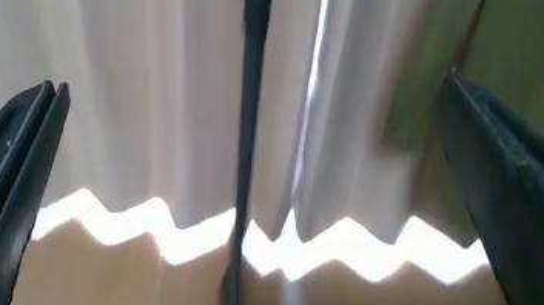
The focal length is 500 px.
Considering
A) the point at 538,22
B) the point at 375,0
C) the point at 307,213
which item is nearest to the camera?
the point at 538,22

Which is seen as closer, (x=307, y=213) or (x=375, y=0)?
(x=375, y=0)

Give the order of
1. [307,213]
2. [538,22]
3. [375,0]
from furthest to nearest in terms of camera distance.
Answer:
[307,213] → [375,0] → [538,22]

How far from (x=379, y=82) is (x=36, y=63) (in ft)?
1.898

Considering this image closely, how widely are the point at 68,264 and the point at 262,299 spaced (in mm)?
426

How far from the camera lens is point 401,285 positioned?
43.98 inches

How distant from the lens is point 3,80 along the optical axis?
2.804 feet

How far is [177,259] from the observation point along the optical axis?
109.9 centimetres

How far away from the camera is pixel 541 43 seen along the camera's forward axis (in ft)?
1.741

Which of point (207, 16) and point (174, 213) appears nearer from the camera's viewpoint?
point (207, 16)

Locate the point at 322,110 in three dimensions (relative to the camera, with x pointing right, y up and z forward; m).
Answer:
(0.078, 0.070, 0.820)

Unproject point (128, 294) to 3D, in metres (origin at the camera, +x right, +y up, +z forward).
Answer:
(-0.301, -0.296, 1.041)

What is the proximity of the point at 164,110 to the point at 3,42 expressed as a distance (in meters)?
0.296

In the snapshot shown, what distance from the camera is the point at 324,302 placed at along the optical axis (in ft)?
3.528

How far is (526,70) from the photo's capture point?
55.7 cm

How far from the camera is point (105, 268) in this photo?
107.2 centimetres

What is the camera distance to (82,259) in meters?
1.084

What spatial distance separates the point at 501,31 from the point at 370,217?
1.815 ft

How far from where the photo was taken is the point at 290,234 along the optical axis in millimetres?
1063

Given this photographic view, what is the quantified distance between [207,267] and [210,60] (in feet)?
1.637

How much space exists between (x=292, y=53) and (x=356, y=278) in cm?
57.2

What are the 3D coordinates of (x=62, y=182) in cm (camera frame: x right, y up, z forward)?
(-45.4, -6.5, 104.8)
